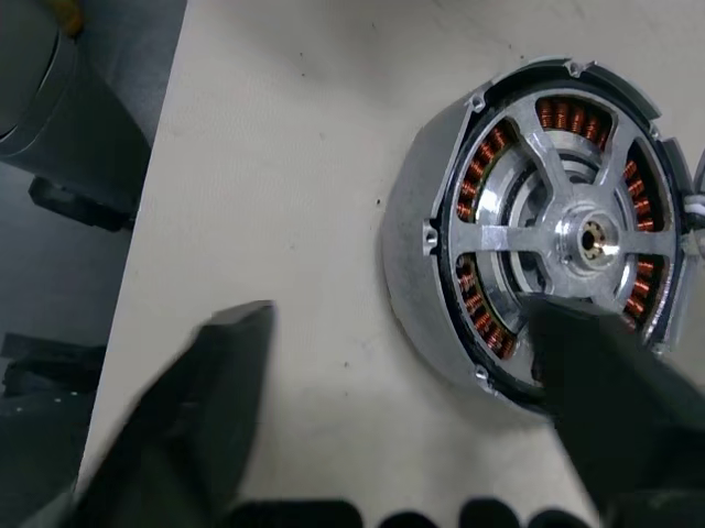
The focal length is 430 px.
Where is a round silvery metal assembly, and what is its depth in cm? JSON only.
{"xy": [544, 186], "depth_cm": 11.3}
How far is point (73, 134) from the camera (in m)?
0.26
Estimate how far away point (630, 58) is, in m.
0.17
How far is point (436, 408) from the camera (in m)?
0.13
